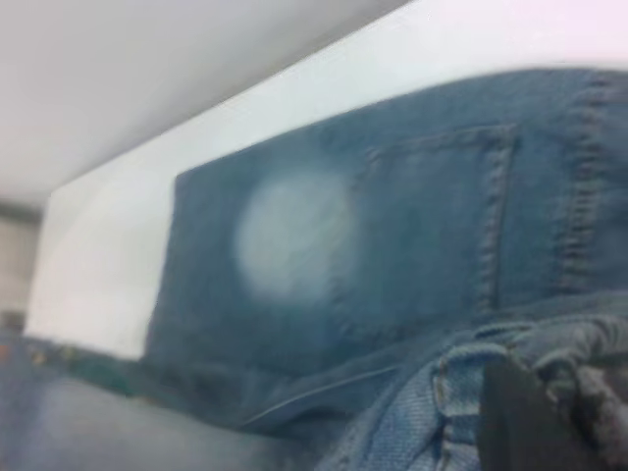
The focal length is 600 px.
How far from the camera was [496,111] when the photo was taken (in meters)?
0.30

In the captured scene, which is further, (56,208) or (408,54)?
(56,208)

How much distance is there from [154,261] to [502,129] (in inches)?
15.28

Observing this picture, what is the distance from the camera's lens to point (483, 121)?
30.9cm

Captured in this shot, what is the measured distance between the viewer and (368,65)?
402 millimetres

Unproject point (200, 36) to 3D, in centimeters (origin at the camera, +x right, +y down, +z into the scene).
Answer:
(-9.7, -18.2, 53.7)

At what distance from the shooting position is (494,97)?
0.31 m

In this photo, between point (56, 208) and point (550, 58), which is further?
point (56, 208)

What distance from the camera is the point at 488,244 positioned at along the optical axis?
0.30 meters

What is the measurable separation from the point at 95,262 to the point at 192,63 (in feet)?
0.90

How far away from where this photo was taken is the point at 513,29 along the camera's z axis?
315 millimetres

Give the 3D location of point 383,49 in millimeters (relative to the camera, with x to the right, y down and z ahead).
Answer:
(48, -126, 395)

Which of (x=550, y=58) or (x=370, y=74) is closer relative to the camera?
(x=550, y=58)

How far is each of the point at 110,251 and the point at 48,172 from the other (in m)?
0.27

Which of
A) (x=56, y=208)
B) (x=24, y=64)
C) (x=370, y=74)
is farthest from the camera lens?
(x=56, y=208)

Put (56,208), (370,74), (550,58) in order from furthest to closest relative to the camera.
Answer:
(56,208) > (370,74) > (550,58)

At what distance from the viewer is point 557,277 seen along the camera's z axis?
0.878 ft

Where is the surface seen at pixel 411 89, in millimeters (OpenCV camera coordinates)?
(62, -91, 362)

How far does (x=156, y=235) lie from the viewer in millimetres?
593

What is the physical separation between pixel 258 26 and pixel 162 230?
212mm

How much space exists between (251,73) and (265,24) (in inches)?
3.28

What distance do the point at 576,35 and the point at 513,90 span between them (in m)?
0.04

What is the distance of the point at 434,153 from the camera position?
1.084 ft
